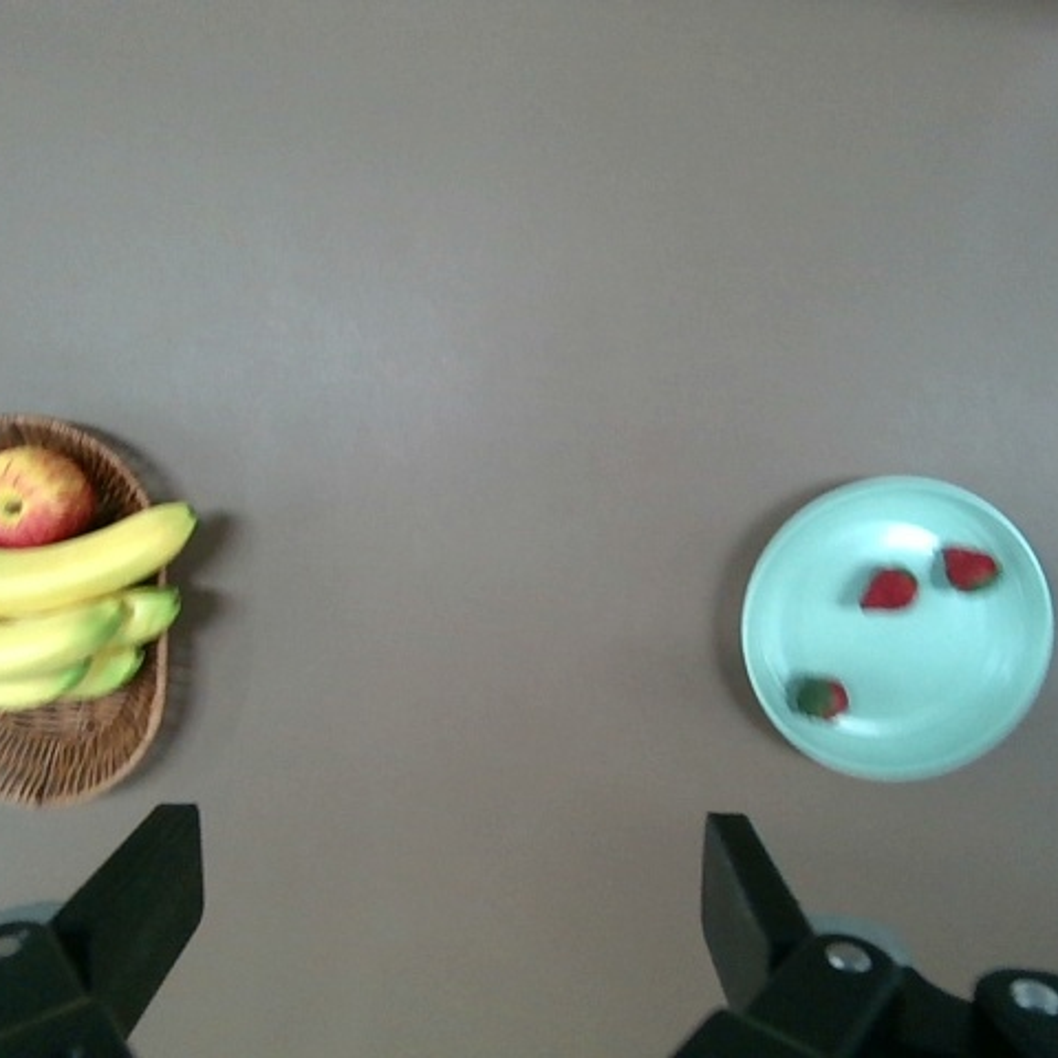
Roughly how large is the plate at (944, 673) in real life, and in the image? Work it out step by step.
Physical size ~ 19.6 cm
Opposite edges: (743, 628), (1052, 628)
Size in the image = 1052 - 743 = 309 px
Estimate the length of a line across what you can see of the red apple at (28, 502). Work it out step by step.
Physical size ~ 6.5 cm
Opposite edges: (28, 446), (28, 545)
Size in the image = 545 - 446 = 99 px
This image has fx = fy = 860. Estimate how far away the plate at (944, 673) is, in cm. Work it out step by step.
Depth = focal length * physical size / size in the image = 860 * 19.6 / 309 = 54.6 cm
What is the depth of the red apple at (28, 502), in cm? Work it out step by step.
Depth = focal length * physical size / size in the image = 860 * 6.5 / 99 = 56.5 cm
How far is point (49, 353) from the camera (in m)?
0.608
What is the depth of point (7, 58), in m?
0.587
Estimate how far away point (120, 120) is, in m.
0.586
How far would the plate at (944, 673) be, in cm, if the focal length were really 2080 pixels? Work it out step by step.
Depth = focal length * physical size / size in the image = 2080 * 19.6 / 309 = 131.9 cm
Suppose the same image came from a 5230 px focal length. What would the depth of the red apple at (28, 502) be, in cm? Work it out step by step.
Depth = focal length * physical size / size in the image = 5230 * 6.5 / 99 = 343.4 cm
